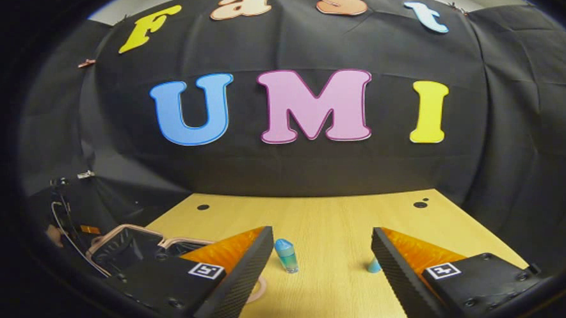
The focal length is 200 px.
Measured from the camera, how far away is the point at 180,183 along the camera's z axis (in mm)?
800

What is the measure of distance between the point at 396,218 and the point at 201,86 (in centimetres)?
89.8

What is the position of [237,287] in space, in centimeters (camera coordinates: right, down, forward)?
(-2.7, 7.1, 7.3)

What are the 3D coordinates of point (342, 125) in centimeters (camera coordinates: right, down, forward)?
(19.7, -13.0, 62.8)

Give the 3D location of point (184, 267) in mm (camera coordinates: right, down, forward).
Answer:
(-55, 61, 72)

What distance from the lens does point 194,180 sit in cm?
82.1

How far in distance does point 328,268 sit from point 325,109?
0.545 m

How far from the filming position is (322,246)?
0.506m

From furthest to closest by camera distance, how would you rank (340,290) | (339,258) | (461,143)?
1. (461,143)
2. (339,258)
3. (340,290)

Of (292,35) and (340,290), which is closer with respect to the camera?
(340,290)

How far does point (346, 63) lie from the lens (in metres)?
0.542

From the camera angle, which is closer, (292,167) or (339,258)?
(339,258)

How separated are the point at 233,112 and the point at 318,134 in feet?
1.033

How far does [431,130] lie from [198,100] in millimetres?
911

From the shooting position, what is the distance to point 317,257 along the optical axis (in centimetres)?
45.8

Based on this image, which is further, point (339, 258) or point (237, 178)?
point (237, 178)

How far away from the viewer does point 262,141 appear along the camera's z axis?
69.2cm

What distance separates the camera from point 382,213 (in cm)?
60.8

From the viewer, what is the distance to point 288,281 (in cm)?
37.6

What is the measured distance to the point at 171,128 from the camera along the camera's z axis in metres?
0.696

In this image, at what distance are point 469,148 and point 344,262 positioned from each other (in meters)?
0.794

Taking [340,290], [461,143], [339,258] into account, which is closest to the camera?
[340,290]

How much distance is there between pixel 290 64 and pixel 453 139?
73.7cm
